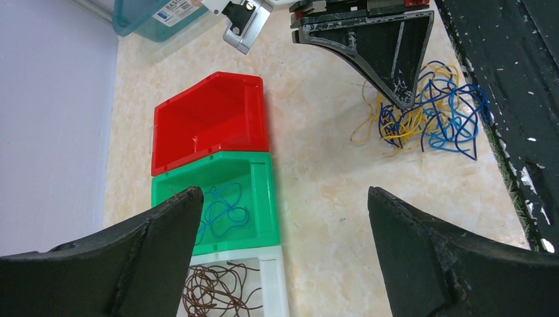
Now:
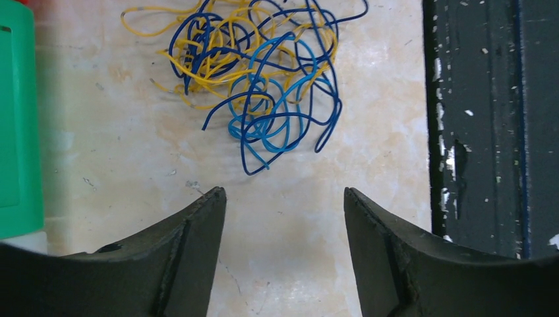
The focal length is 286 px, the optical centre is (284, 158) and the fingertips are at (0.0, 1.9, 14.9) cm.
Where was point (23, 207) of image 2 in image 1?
[273, 232]
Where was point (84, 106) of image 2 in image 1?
[290, 189]
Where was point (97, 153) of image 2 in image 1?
[297, 210]
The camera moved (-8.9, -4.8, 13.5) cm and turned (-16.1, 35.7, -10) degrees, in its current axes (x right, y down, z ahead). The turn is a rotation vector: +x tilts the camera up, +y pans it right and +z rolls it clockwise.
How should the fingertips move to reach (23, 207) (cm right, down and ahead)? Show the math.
In image 1: (273, 232)
Lens distortion: small
Corrected for the turn = (273, 232) rotated by (16.1, -35.7, 10) degrees = (56, 134)
Disparity in y = 134 - 207 = -73 px
Pixels from centre = 134 - 158 = -24 px
Depth = (focal length · move down - pixels from centre · move ahead) / disparity = (286 · (-4.8) - (-24) · 13.5) / (-73) = (-1372.8 - (-324)) / (-73) = -1048.8 / (-73) = 14.4 cm
Right of the camera ≈ -13.3 cm
Down from the camera ≈ 2.5 cm
Offset = (right, down, depth) - fingertips = (-13.3, 2.5, 14.4) - (0.0, 1.9, 14.9) = (-13.3, 0.6, -0.5) cm
Between the fingers? no
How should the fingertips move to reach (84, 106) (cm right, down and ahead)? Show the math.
In image 1: (290, 189)
Lens distortion: small
Corrected for the turn = (290, 189) rotated by (16.1, -35.7, 10) degrees = (87, 85)
Disparity in y = 85 - 106 = -21 px
Pixels from centre = 85 - 158 = -73 px
Depth = (focal length · move down - pixels from centre · move ahead) / disparity = (286 · (-4.8) - (-73) · 13.5) / (-21) = (-1372.8 - (-985.5)) / (-21) = -387.3 / (-21) = 18.4 cm
Right of the camera ≈ -13.1 cm
Down from the camera ≈ -3.4 cm
Offset = (right, down, depth) - fingertips = (-13.1, -3.4, 18.4) - (0.0, 1.9, 14.9) = (-13.1, -5.3, 3.5) cm
Between the fingers? no
